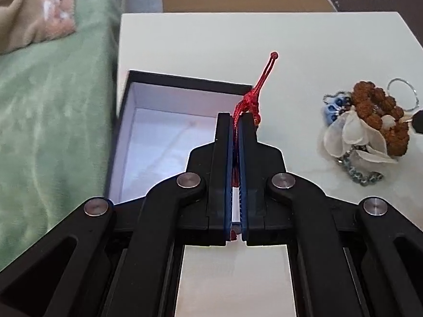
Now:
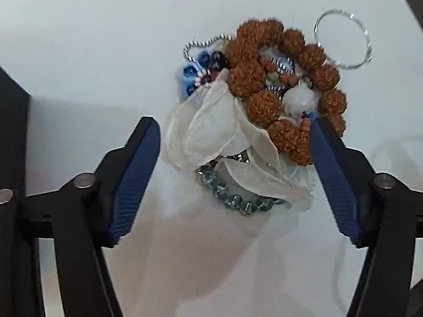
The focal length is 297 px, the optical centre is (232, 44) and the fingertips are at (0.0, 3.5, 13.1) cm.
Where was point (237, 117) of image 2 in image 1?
[363, 126]
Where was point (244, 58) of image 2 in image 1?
[362, 99]
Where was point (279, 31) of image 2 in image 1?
[373, 88]
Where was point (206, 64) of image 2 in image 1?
[341, 104]
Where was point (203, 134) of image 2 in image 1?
[348, 135]
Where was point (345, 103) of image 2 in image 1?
[408, 127]
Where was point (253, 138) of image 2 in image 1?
[371, 137]
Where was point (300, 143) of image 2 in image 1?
[391, 140]
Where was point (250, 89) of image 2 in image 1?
[367, 113]
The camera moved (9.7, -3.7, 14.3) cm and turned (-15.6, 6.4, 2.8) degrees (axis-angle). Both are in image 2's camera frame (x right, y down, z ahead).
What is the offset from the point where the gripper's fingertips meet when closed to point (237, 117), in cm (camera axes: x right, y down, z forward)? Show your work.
Match in image 1: (363, 126)
Lens distortion: too large to triangulate
Depth by eye ≈ 14.5 cm
Right of the camera = (x - centre x) * depth / focal length = (237 - 232) * 14.5 / 297 = 0.2 cm
Down from the camera = (y - centre y) * depth / focal length = (117 - 44) * 14.5 / 297 = 3.6 cm
From the fingertips = (right, down, depth) - fingertips = (0.2, 3.6, 14.5) - (0.0, 3.5, 13.1) = (0.2, 0.1, 1.4) cm
If I closed now, would that point be between the fingertips? maybe
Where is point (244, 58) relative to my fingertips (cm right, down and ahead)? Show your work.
Match in image 1: (362, 99)
Lens distortion: too large to triangulate
Depth by eye ≈ 16.1 cm
Right of the camera = (x - centre x) * depth / focal length = (244 - 232) * 16.1 / 297 = 0.7 cm
Down from the camera = (y - centre y) * depth / focal length = (58 - 44) * 16.1 / 297 = 0.8 cm
From the fingertips = (right, down, depth) - fingertips = (0.7, 0.8, 16.1) - (0.0, 3.5, 13.1) = (0.7, -2.7, 3.0) cm
If I closed now, would that point be between the fingertips? no
